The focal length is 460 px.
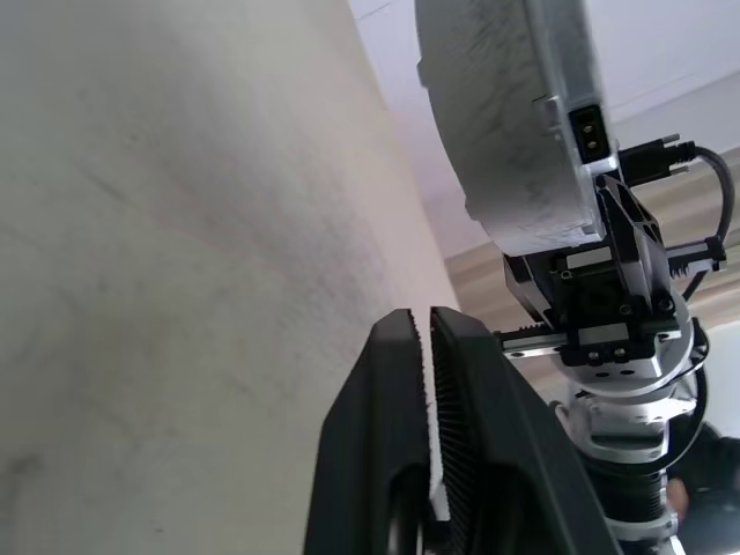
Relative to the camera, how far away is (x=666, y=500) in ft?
0.947

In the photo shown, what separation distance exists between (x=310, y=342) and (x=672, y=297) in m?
0.156

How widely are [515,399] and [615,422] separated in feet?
0.785

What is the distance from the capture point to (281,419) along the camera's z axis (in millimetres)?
172

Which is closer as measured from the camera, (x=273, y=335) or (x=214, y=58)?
(x=273, y=335)

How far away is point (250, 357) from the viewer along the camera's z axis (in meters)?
0.169

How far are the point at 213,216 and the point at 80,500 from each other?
111 millimetres

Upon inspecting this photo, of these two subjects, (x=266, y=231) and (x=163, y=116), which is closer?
(x=163, y=116)

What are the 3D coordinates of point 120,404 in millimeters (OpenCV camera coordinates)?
(-62, 31, 113)

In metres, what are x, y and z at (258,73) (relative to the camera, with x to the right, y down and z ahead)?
(-0.068, -0.124, 0.276)

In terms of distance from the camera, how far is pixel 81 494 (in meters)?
0.097

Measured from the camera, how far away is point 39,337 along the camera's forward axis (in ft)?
0.332

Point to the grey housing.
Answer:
(509, 139)

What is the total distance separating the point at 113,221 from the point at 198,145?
0.068 metres

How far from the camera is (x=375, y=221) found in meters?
0.390

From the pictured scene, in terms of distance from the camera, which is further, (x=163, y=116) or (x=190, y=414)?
(x=163, y=116)

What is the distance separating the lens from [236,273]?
0.593 feet

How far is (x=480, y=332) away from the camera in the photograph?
0.080 metres
